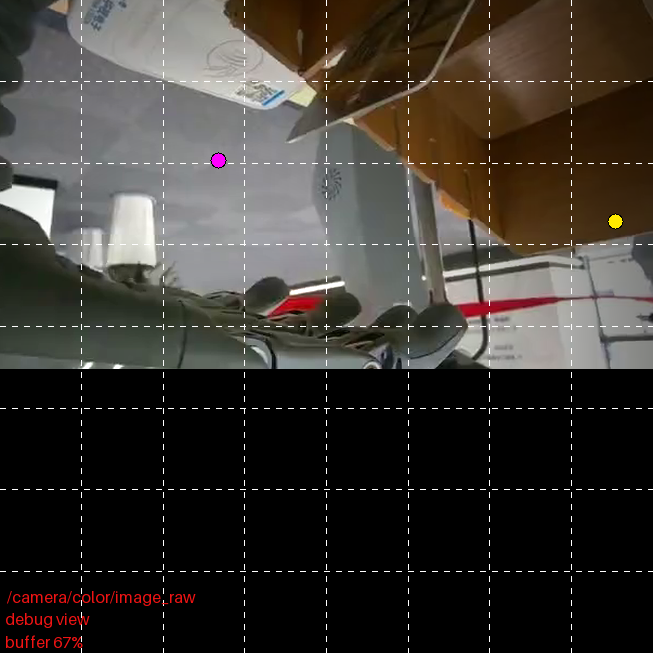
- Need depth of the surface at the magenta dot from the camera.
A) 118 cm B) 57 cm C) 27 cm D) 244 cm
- D
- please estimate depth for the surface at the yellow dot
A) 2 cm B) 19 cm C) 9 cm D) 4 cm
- B
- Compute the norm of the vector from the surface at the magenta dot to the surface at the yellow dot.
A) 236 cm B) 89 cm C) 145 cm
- A
